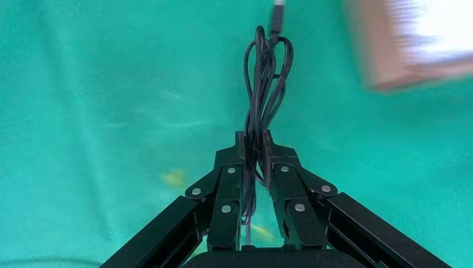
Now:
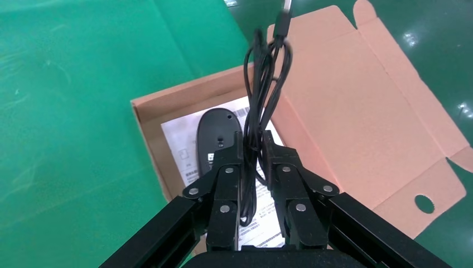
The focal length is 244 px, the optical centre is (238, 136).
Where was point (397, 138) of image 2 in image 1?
out of view
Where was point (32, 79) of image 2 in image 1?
out of view
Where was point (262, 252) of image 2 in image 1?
on the gripper
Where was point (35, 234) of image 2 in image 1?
out of view
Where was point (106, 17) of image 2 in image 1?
out of view
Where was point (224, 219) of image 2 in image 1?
on the gripper
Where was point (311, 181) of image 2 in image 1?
on the gripper
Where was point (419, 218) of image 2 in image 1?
out of view
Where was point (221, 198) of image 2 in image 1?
on the gripper
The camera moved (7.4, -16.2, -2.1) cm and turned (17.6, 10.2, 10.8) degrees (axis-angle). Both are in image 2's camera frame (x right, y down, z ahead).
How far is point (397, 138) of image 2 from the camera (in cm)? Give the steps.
Match in image 1: out of view, so can't triangulate
Depth by eye: about 32.5 cm
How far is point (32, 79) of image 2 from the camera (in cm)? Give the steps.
Match in image 1: out of view, so can't triangulate
Depth by eye: about 29.9 cm
